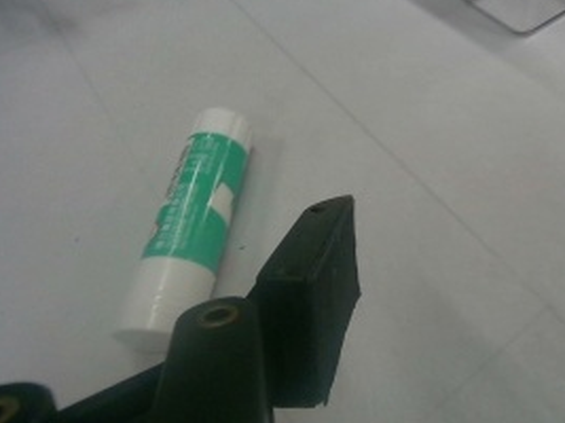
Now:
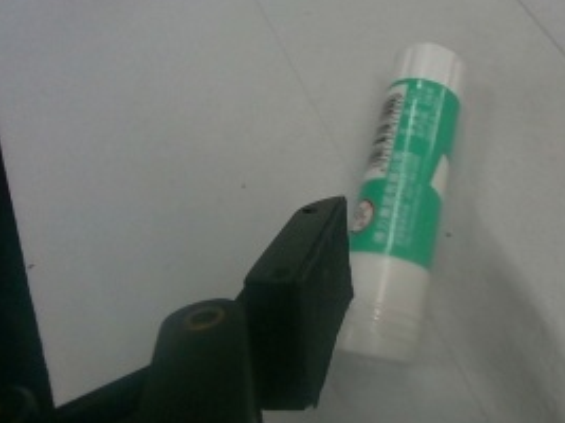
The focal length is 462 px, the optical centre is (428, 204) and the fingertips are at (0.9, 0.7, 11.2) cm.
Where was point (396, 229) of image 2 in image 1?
[177, 238]
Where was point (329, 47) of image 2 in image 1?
[156, 127]
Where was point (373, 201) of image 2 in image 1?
[159, 221]
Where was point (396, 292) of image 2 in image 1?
[175, 283]
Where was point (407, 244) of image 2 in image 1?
[183, 247]
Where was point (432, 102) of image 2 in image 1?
[212, 147]
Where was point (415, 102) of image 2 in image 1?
[199, 149]
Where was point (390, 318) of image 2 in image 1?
[168, 301]
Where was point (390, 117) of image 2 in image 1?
[181, 162]
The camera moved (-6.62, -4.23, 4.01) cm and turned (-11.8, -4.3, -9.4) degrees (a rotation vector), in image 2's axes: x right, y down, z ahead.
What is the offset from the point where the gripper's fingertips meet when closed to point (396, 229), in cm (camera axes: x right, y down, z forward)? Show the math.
Match in image 1: (177, 238)
Lens distortion: small
Corrected for the turn = (177, 238) rotated by (11.8, 4.3, 9.4) degrees = (222, 105)
Parallax in x = 222 − 396 = -174 px
Pixels from centre = 222 − 428 = -206 px
Depth = (focal length × move right − pixels from centre × move ahead) / parallax = (462 × (-6.62) − (-206) × 4.01) / (-174) = (-3058.44 − (-826.06)) / (-174) = -2232.38 / (-174) = 12.8 cm
Right of the camera = (x − centre x) × depth / focal length = (396 − 428) × 12.8 / 462 = -0.9 cm
Down from the camera = (y − centre y) × depth / focal length = (229 − 204) × 12.8 / 462 = 0.7 cm
From the fingertips = (right, down, depth) − fingertips = (-0.9, 0.7, 12.8) − (0.9, 0.7, 11.2) = (-1.8, 0.0, 1.6) cm
Between the fingers? maybe
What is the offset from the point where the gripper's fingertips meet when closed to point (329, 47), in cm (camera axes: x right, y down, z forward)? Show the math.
Match in image 1: (156, 127)
Lens distortion: small
Corrected for the turn = (156, 127) rotated by (11.8, 4.3, 9.4) degrees = (209, -13)
Parallax in x = 209 − 329 = -120 px
Pixels from centre = 209 − 428 = -219 px
Depth = (focal length × move right − pixels from centre × move ahead) / parallax = (462 × (-6.62) − (-219) × 4.01) / (-120) = (-3058.44 − (-878.19)) / (-120) = -2180.25 / (-120) = 18.2 cm
Right of the camera = (x − centre x) × depth / focal length = (329 − 428) × 18.2 / 462 = -3.9 cm
Down from the camera = (y − centre y) × depth / focal length = (47 − 204) × 18.2 / 462 = -6.2 cm
From the fingertips = (right, down, depth) − fingertips = (-3.9, -6.2, 18.2) − (0.9, 0.7, 11.2) = (-4.8, -6.9, 7.0) cm
Between the fingers? no
